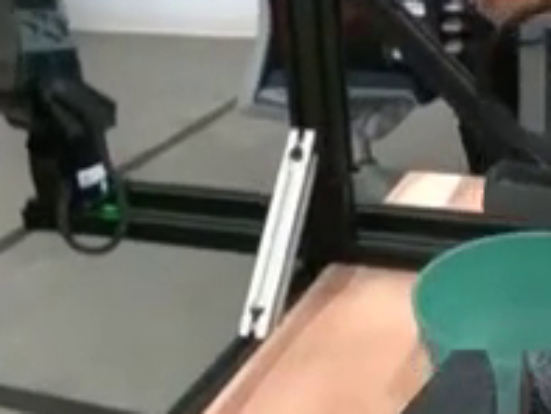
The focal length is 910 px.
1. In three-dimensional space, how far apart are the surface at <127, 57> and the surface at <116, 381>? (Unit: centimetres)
297.9 cm
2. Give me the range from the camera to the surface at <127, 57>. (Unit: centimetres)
496.1 cm
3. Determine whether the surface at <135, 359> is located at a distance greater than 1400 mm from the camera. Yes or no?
Yes
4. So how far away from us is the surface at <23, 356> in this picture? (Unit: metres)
2.418 m
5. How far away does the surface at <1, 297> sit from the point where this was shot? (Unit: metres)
2.768 m
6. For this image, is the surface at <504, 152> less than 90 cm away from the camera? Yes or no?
Yes
